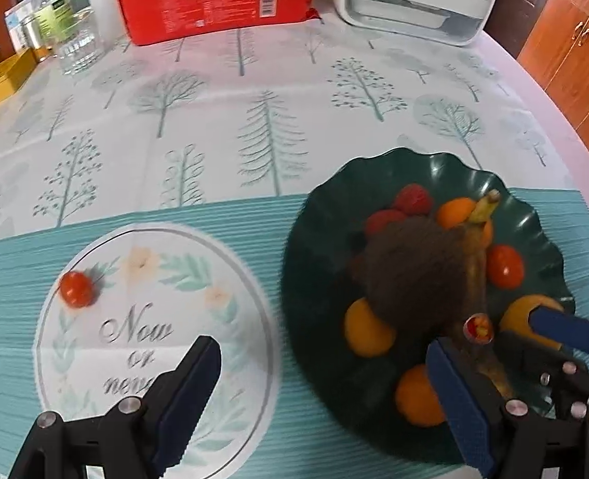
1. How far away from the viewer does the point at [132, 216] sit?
I'd say 9.6 inches.
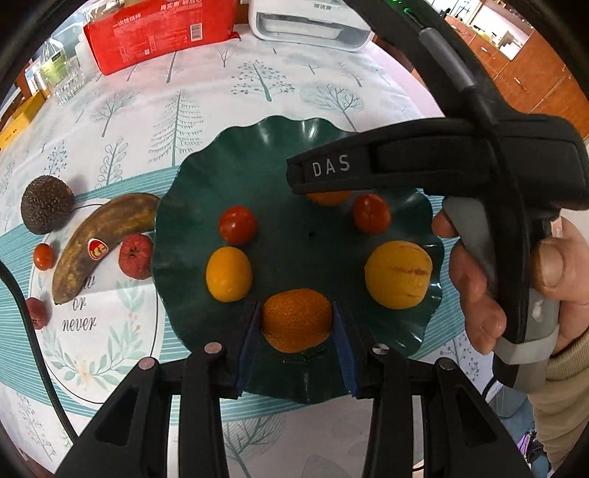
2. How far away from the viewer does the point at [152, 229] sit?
I'd say 6.1 inches.
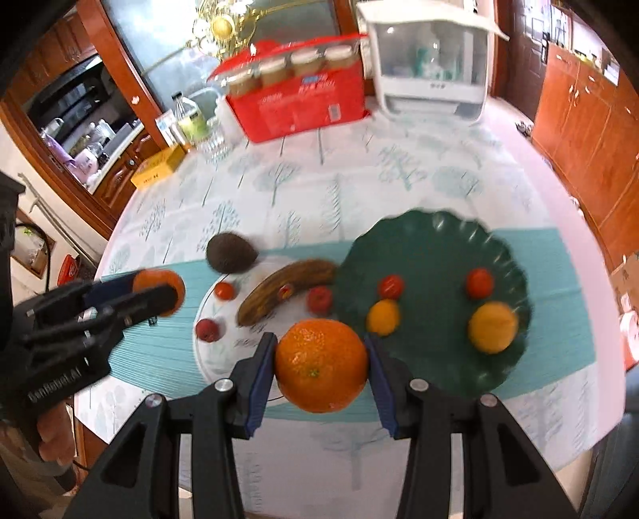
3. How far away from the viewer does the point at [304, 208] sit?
I'd say 14.8 inches.
